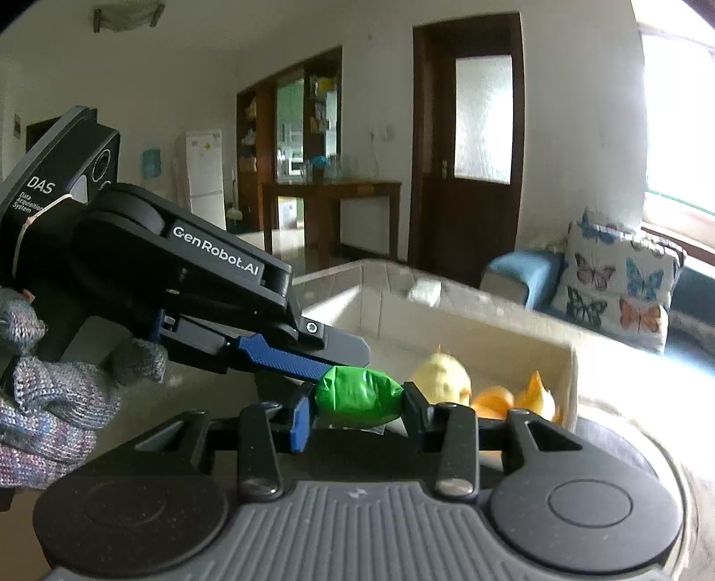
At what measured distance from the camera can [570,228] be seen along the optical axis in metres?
1.389

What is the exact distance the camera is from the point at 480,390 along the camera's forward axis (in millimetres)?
357

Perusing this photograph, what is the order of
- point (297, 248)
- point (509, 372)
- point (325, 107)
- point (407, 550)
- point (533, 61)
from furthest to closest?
point (297, 248) > point (325, 107) > point (533, 61) > point (509, 372) > point (407, 550)

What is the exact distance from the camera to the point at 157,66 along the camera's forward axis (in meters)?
2.903

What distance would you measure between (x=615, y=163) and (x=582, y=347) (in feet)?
5.378

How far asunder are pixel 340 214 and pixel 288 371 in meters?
3.027

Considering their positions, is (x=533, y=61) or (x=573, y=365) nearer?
(x=573, y=365)

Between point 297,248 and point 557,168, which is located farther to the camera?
point 297,248

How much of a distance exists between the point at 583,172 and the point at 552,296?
81.2cm

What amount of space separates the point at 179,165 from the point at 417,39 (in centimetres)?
320.7

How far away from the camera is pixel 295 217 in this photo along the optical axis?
4.558m

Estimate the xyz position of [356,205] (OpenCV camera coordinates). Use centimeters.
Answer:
(-2.5, -93.0, 287.0)

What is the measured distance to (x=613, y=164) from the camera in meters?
1.325

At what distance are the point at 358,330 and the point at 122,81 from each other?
15.842 feet

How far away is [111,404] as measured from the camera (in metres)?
0.111

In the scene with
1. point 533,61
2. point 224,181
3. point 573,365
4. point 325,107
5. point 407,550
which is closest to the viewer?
point 407,550

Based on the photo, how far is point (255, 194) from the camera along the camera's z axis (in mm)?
4178

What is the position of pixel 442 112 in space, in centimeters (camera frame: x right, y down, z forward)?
(65.3, -155.0, 222.4)

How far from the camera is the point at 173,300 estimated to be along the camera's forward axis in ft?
0.400

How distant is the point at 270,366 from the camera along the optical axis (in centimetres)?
17.8

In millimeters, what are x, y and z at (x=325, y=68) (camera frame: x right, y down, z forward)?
(-341, -2450, 2711)

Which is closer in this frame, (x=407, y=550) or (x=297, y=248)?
(x=407, y=550)

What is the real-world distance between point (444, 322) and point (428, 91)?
2.435m
